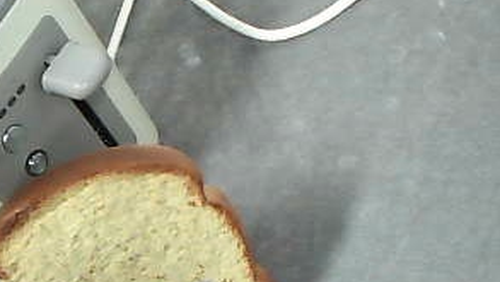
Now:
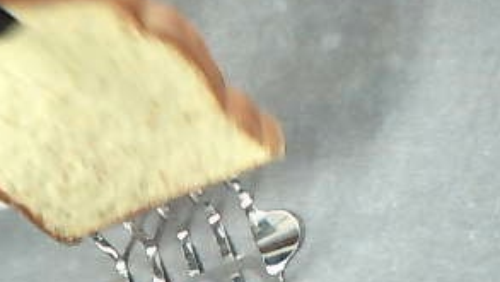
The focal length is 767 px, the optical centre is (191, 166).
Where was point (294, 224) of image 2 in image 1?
out of view
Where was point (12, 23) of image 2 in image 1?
moved
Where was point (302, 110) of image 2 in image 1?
[317, 228]
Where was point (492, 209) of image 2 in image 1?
out of view
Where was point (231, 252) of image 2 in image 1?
out of view
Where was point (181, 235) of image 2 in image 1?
out of view
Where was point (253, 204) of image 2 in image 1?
out of view
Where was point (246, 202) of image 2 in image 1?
out of view
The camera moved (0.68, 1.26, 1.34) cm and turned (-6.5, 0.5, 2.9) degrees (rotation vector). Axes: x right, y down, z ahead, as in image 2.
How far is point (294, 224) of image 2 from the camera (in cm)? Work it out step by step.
Same point in image 1: out of view, so can't triangulate
Depth by eye ~ 38.2 cm
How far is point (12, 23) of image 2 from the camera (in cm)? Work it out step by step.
Same point in image 1: it moved, so can't triangulate
Depth by eye ~ 22.8 cm
